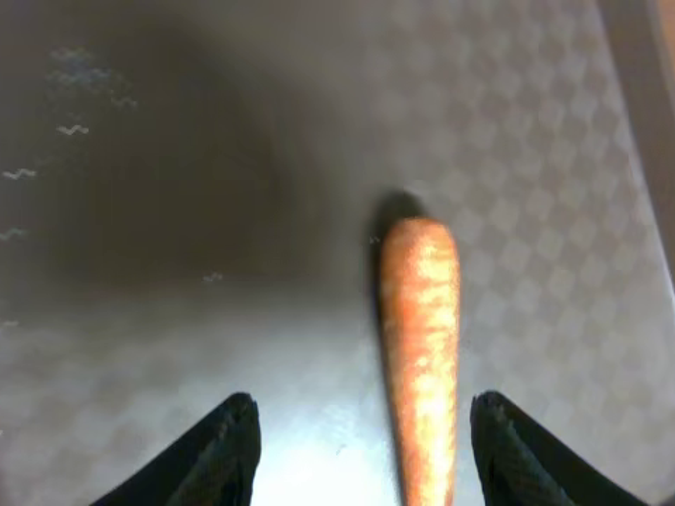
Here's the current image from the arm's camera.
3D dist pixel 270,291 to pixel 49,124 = 9.2 centimetres
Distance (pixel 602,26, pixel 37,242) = 24.4 centimetres
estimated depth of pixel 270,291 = 16.8 centimetres
